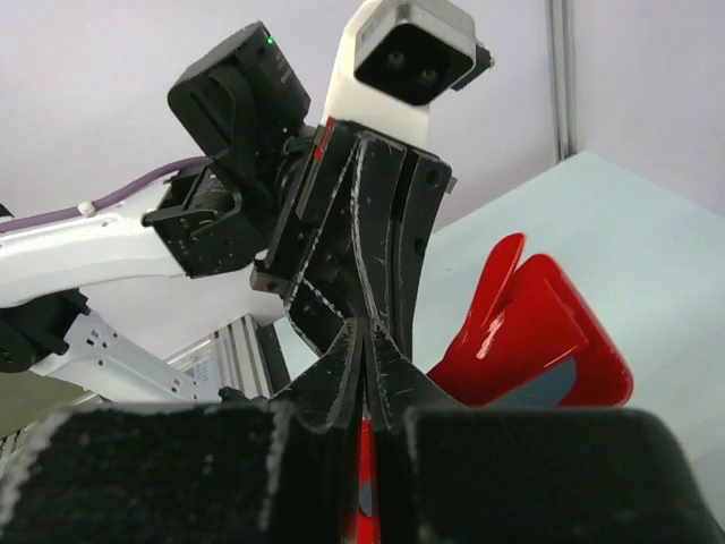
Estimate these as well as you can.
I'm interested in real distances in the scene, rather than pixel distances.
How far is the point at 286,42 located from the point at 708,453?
About 73.6 cm.
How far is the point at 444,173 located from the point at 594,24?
About 68.5 cm.
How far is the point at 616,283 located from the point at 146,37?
About 73.7 cm.
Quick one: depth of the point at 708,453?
About 46.5 cm.
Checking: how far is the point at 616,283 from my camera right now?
About 64.6 cm.
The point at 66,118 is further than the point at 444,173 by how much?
About 37.3 cm.
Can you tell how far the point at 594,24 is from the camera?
About 70.9 cm.
